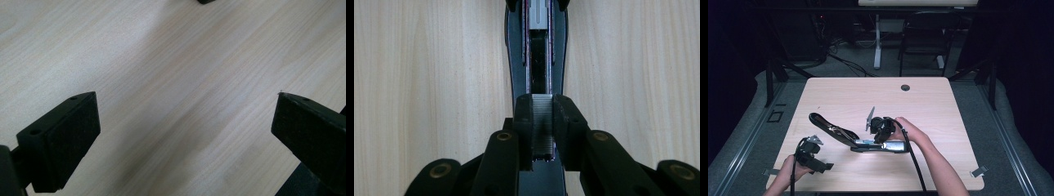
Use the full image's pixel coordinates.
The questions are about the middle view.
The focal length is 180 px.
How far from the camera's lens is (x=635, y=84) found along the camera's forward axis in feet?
0.515

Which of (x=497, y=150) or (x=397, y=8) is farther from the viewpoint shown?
(x=397, y=8)

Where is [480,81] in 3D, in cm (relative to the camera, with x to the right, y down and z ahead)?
(-4.1, -1.5, 16.1)

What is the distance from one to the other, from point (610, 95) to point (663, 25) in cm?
7.9

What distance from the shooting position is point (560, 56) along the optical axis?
0.146 m

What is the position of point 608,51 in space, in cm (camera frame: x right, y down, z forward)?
(7.3, -4.1, 15.8)

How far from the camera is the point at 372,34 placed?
0.165m

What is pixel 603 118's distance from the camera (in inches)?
6.18

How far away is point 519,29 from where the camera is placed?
14.2 centimetres

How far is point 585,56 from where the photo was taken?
159mm

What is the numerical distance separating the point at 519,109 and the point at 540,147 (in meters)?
0.033

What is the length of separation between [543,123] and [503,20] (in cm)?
10.8

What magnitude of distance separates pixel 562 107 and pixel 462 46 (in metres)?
0.119

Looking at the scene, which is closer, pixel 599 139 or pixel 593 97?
pixel 599 139

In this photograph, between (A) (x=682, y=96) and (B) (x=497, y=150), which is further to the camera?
(A) (x=682, y=96)

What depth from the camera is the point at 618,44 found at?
158mm

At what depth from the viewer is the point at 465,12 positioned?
16.3 cm
